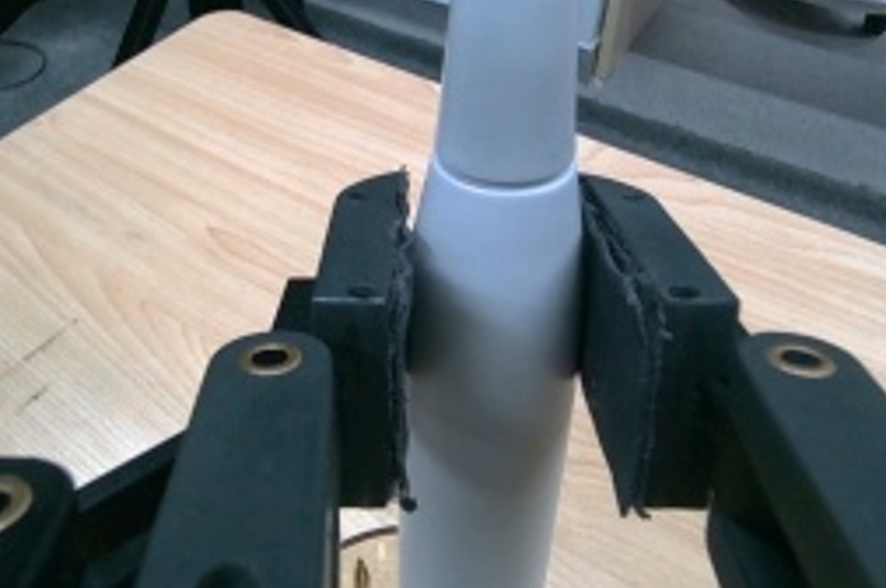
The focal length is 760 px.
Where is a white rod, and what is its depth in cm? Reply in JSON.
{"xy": [492, 341], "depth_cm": 9.1}
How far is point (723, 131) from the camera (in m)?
1.404
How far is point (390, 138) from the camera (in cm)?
46.4
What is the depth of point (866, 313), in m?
0.370
